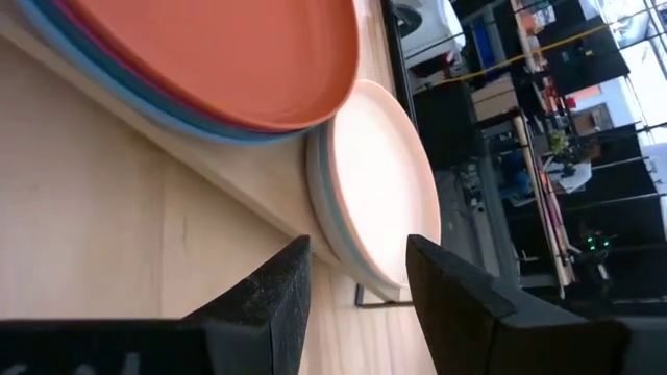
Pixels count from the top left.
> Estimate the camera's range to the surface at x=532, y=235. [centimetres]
271.1
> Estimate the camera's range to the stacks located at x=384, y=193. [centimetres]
31.7
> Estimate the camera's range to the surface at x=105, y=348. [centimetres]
3.4
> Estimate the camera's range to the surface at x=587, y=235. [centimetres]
280.3
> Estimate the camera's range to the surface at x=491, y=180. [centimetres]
286.0
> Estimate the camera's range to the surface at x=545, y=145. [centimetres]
264.3
